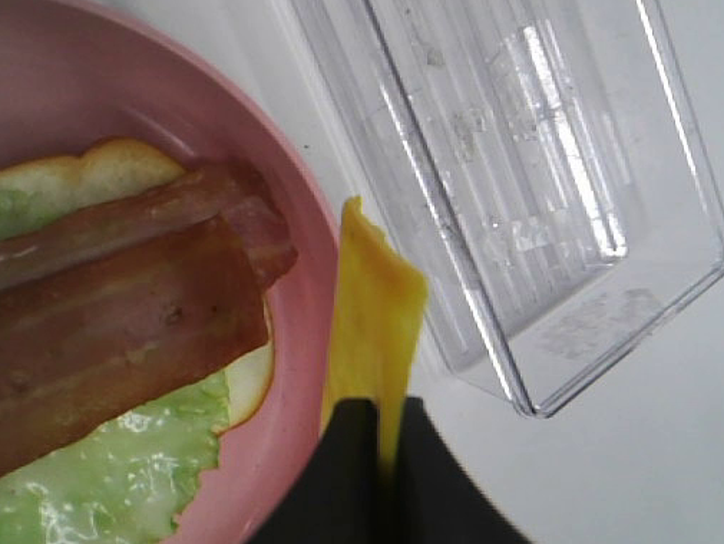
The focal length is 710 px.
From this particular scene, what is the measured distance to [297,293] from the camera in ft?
0.800

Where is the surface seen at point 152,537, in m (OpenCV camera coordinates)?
(-0.060, 0.076, 0.207)

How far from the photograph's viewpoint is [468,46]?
29.8 cm

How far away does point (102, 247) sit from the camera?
193 millimetres

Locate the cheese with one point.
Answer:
(373,303)

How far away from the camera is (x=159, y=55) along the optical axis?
0.681ft

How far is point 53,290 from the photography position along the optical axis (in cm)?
18.5

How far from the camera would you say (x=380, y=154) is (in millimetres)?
275

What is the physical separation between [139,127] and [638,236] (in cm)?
24.4

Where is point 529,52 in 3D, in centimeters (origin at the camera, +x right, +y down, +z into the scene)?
(7.5, -9.8, 31.5)

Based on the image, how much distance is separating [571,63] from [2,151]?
24.2 centimetres

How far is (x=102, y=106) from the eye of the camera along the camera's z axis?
21.8cm

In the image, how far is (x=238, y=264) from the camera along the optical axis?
8.19 inches

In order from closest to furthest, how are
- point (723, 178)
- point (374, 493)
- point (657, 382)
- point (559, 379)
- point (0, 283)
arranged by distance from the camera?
1. point (374, 493)
2. point (0, 283)
3. point (559, 379)
4. point (657, 382)
5. point (723, 178)

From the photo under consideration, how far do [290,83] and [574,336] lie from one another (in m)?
0.153

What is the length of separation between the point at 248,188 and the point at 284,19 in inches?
2.85

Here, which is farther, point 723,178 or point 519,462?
point 723,178

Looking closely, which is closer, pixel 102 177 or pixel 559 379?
pixel 102 177
